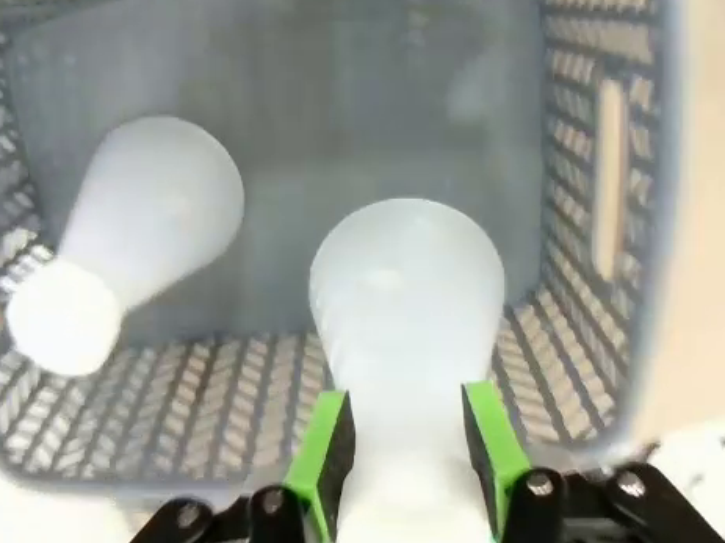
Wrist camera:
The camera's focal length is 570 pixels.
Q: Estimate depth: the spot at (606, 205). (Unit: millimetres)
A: 305
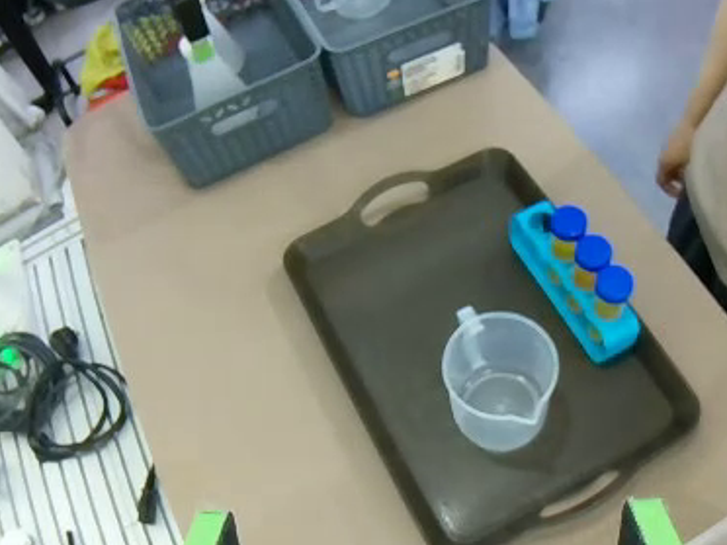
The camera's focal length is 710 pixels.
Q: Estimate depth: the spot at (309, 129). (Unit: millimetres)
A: 882
